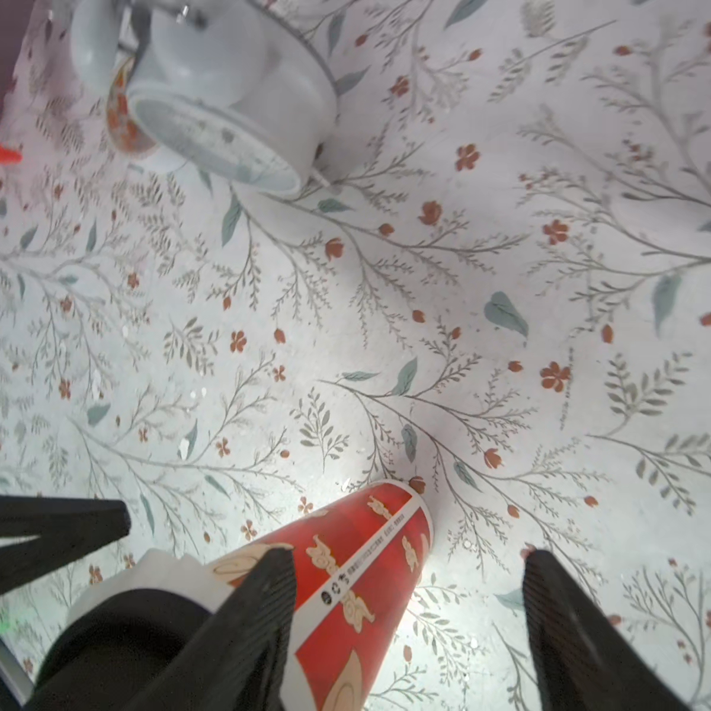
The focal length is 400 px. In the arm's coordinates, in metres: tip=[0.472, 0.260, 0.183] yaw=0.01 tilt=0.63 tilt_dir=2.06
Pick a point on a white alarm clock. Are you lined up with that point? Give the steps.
White alarm clock: pixel (225, 116)
Spot straight below the gripper: (492, 458)
Gap right in the image ≈ -0.119 m
Gap up in the image ≈ 0.167 m
Image right, in the arm's axes = (cos(yaw), sin(yaw)) = (cos(0.01), sin(0.01)) = (1.000, 0.010)
Image up, in the arm's axes = (-sin(yaw), cos(yaw)) = (-0.010, 1.000)
Move = gap right × image right + gap up × image up = -0.119 × (1.000, 0.010) + 0.167 × (-0.010, 1.000) = (-0.121, 0.166) m
Target = tip + move = (0.472, 0.260) + (-0.121, 0.166) = (0.351, 0.426) m
Length of the move = √((-0.121)² + 0.166²) = 0.205 m
Lined up (within 0.02 m)? 0.205 ≥ 0.02, so no
